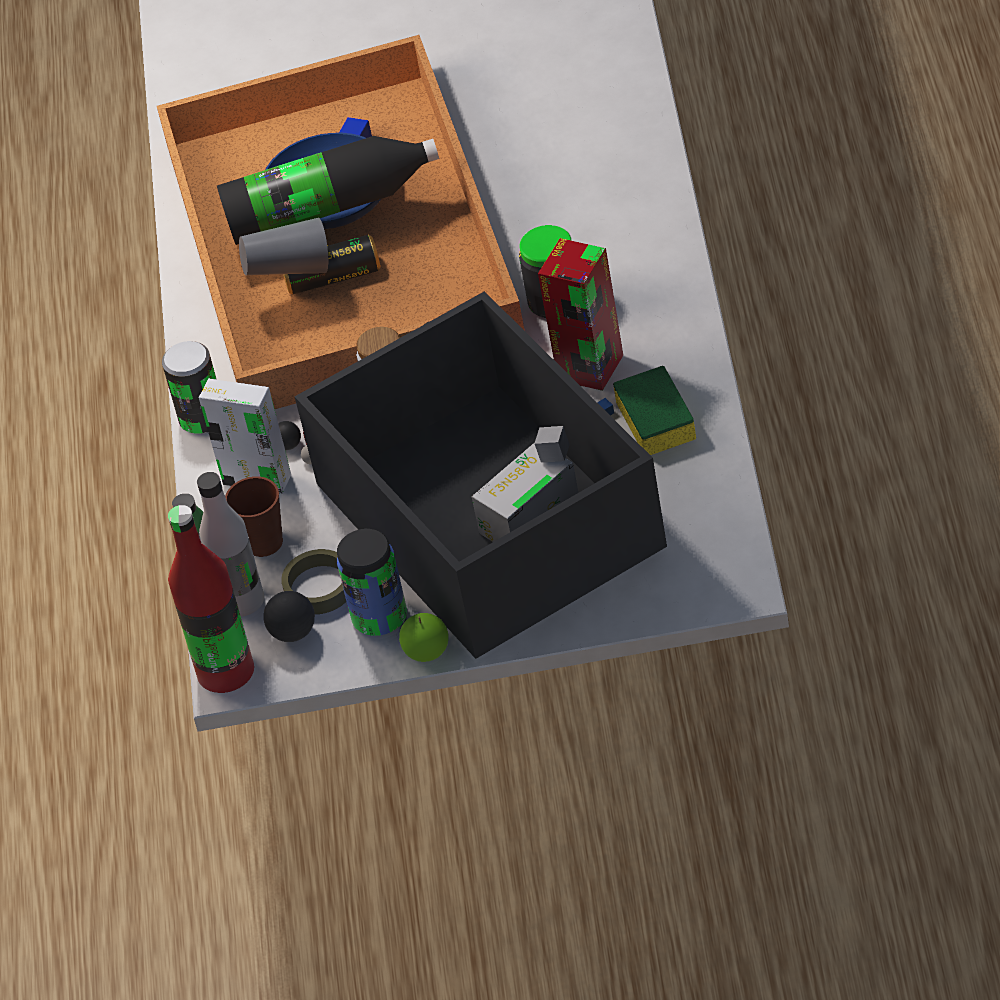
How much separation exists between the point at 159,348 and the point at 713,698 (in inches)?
48.70

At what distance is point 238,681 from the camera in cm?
506.3

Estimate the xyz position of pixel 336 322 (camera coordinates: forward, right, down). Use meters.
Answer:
(5.503, -0.229, -0.248)

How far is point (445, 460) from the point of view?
5.292 meters

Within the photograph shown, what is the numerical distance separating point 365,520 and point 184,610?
329mm

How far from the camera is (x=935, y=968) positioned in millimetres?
5465

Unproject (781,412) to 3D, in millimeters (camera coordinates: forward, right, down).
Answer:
(6228, 445, -138)

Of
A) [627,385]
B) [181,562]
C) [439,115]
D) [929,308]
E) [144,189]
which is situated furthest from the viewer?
[144,189]

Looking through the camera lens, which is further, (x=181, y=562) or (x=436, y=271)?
(x=436, y=271)

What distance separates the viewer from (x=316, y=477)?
5.284m

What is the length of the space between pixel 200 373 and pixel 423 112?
0.678m

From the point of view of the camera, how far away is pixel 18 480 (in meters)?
6.360

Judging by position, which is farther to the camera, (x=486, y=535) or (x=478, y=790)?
(x=478, y=790)

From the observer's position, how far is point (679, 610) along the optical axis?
5058mm

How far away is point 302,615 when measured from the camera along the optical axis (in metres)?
5.071

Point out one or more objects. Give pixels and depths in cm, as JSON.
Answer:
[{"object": "cube", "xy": [552, 444], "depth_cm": 513.2}, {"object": "bottle", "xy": [207, 609], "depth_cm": 495.3}]

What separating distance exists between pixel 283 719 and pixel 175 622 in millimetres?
280

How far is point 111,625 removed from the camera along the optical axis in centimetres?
611.7
